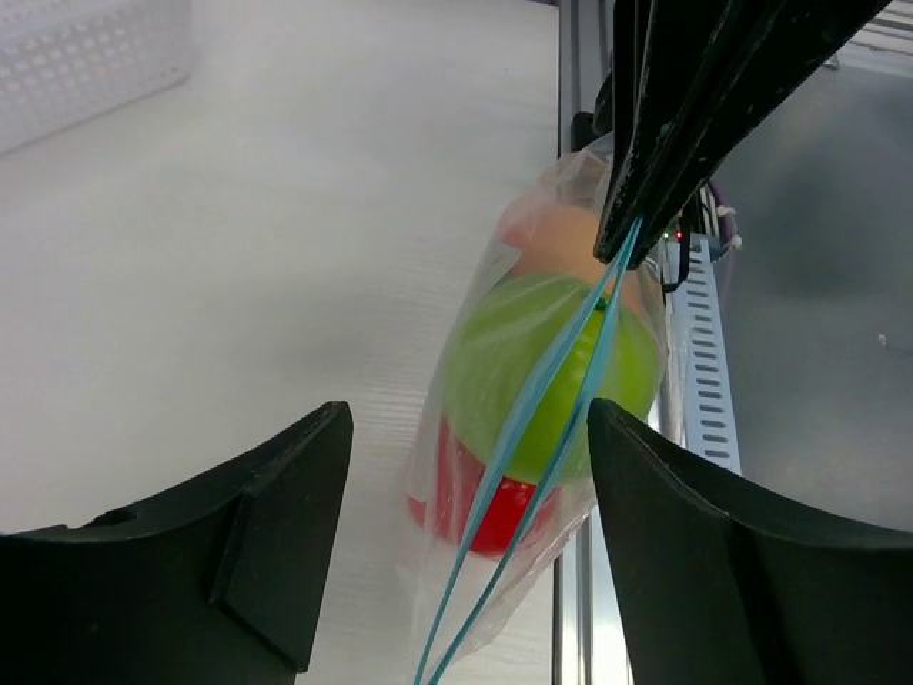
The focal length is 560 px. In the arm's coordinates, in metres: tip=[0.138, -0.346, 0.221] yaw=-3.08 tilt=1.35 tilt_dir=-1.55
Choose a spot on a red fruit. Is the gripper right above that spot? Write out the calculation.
Red fruit: pixel (461, 471)
Where the gripper would land: (420, 533)
Offset right in the picture ≈ 0.007 m
Offset up in the picture ≈ 0.001 m
Picture right, in the arm's axes = (cos(yaw), sin(yaw)) = (cos(-3.08), sin(-3.08)) = (-0.998, -0.062)
Picture up, in the arm's axes = (-sin(yaw), cos(yaw)) = (0.062, -0.998)
Move = offset right · picture right + offset up · picture up = 0.007 · (-0.998, -0.062) + 0.001 · (0.062, -0.998) = (-0.007, -0.001) m
Target = tip + move = (0.138, -0.346) + (-0.007, -0.001) = (0.131, -0.347) m
Length of the move = √((-0.007)² + (-0.001)²) = 0.007 m
Lined up (within 0.02 m)? 0.007 < 0.02, so yes
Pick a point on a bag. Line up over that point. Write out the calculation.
Bag: pixel (500, 478)
Where the gripper would land: (420, 533)
Offset right in the picture ≈ 0.017 m
Offset up in the picture ≈ -0.007 m (measured parallel to the ground, though from here the point appears above the landing spot)
Picture right, in the arm's axes = (cos(yaw), sin(yaw)) = (cos(-3.08), sin(-3.08)) = (-0.998, -0.062)
Picture up, in the arm's axes = (-sin(yaw), cos(yaw)) = (0.062, -0.998)
Move = offset right · picture right + offset up · picture up = 0.017 · (-0.998, -0.062) + (-0.007) · (0.062, -0.998) = (-0.017, 0.006) m
Target = tip + move = (0.138, -0.346) + (-0.017, 0.006) = (0.121, -0.340) m
Length of the move = √((-0.017)² + 0.006²) = 0.018 m
Lined up already (within 0.02 m)? 0.018 < 0.02, so yes
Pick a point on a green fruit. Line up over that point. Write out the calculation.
Green fruit: pixel (511, 327)
Where the gripper would land: (420, 533)
Offset right in the picture ≈ 0.019 m
Offset up in the picture ≈ 0.041 m
Picture right, in the arm's axes = (cos(yaw), sin(yaw)) = (cos(-3.08), sin(-3.08)) = (-0.998, -0.062)
Picture up, in the arm's axes = (-sin(yaw), cos(yaw)) = (0.062, -0.998)
Move = offset right · picture right + offset up · picture up = 0.019 · (-0.998, -0.062) + 0.041 · (0.062, -0.998) = (-0.016, -0.042) m
Target = tip + move = (0.138, -0.346) + (-0.016, -0.042) = (0.122, -0.388) m
Length of the move = √((-0.016)² + (-0.042)²) = 0.045 m
Lined up already (within 0.02 m)? 0.045 ≥ 0.02, so no
